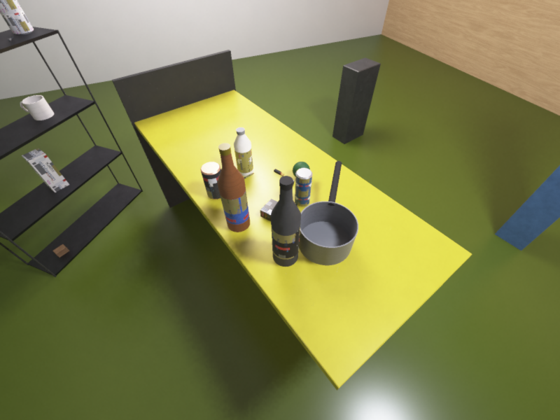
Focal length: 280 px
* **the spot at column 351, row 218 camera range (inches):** 32.2
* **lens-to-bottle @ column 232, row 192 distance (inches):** 29.6
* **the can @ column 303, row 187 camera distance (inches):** 34.8
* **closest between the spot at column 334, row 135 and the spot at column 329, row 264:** spot at column 329, row 264
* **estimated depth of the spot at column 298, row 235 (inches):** 28.3
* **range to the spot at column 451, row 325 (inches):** 50.1
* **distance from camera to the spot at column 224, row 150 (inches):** 26.7
